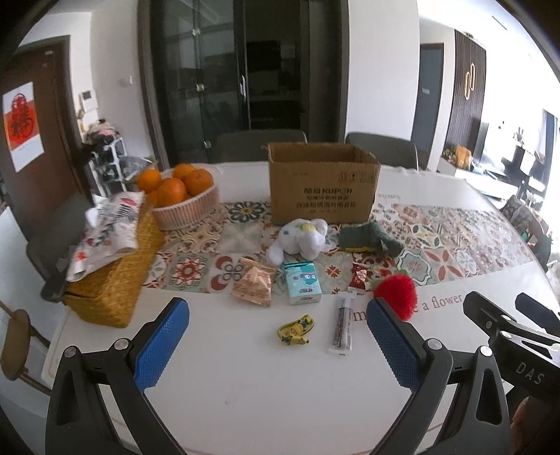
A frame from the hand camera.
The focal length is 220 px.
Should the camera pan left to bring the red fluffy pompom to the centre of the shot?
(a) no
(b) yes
a
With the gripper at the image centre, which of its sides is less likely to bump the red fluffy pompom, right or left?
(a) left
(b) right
a
